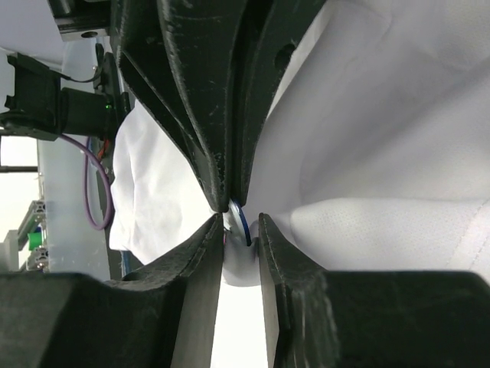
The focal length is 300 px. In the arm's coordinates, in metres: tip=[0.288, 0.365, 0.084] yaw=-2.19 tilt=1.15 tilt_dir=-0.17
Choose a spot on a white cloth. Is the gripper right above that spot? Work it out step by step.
White cloth: at (371, 172)
Going straight down, the gripper lands at: (240, 219)
Error right in the image ≈ 0.040 m
Error up in the image ≈ 0.026 m
Image right, in the arm's axes = (cos(yaw), sin(yaw)) = (cos(-2.19), sin(-2.19)) = (-0.580, -0.814)
Image up, in the arm's axes = (-sin(yaw), cos(yaw)) = (0.814, -0.580)
Move = error right * image right + error up * image up = 0.040 * (-0.580, -0.814) + 0.026 * (0.814, -0.580) = (-0.002, -0.048) m
New position = tip + move = (0.288, 0.365) + (-0.002, -0.048) = (0.286, 0.317) m
Length of the move = sqrt((-0.002)^2 + (-0.048)^2) = 0.048 m
Lined up (within 0.02 m)? 0.048 >= 0.02, so no
